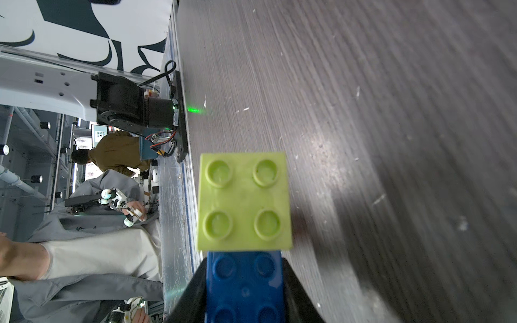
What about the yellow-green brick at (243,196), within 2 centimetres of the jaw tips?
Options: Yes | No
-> No
